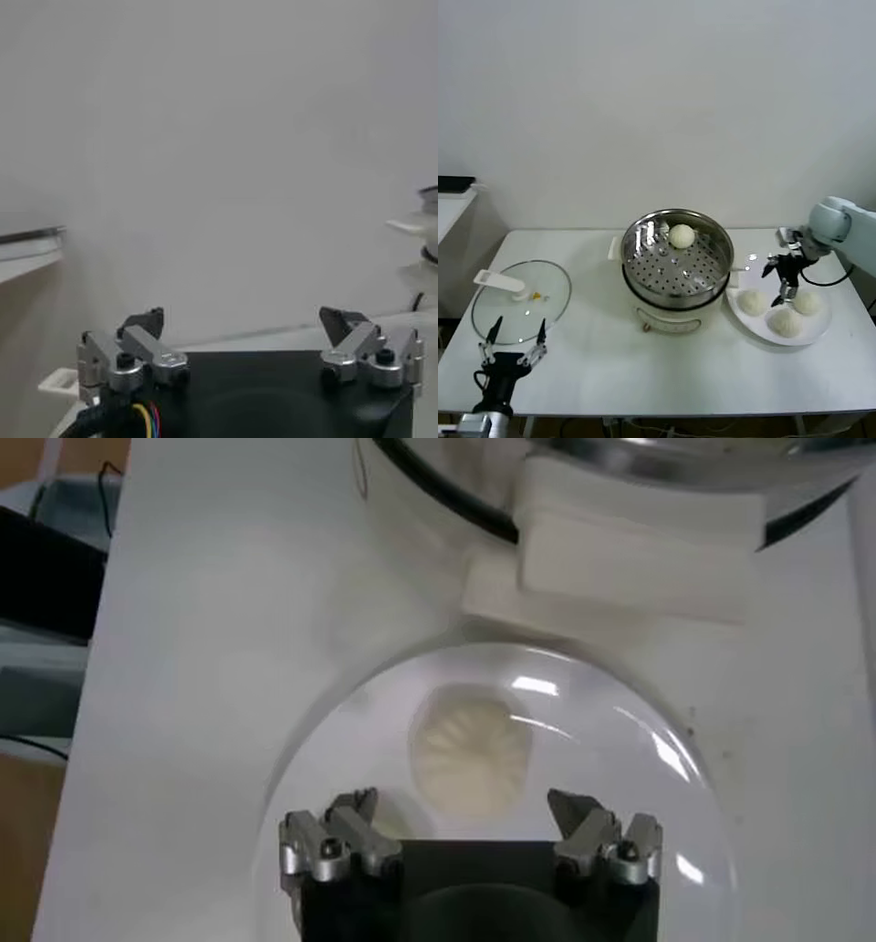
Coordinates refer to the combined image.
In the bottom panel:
(1) The plate at x=622, y=780 is how far from the camera? In cm, please. Tell me briefly.
Solution: Somewhere near 32.2 cm.
(2) Let's figure out how wide the pleated baozi at x=472, y=753 is. In cm, please. Tell me briefly.
Solution: Somewhere near 8.5 cm.
(3) What distance separates the pleated baozi at x=472, y=753 from the plate at x=622, y=780? In cm, please. Tell me briefly.
Solution: ~10.8 cm
(4) Depth reading at the pleated baozi at x=472, y=753? In cm, please. Answer in a sentence.
Solution: I'd estimate 32.2 cm.
